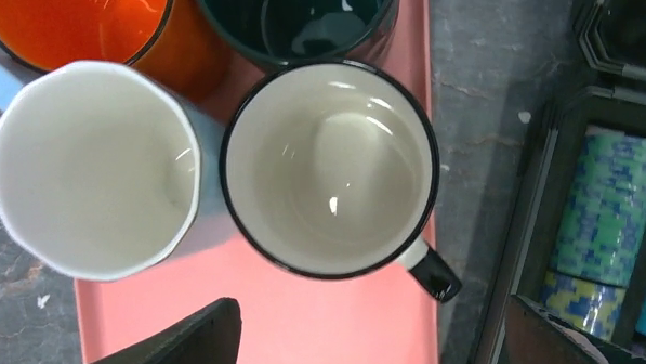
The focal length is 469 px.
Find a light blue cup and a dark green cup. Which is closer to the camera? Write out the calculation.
Light blue cup: at (94, 168), depth ≈ 20.8 cm
Dark green cup: at (300, 17), depth ≈ 27.1 cm
Comparison: 20.8 < 27.1
Answer: light blue cup
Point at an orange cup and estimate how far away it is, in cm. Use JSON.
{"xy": [73, 22], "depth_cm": 25.2}
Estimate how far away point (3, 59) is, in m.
0.19
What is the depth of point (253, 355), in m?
0.29
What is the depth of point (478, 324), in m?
0.28
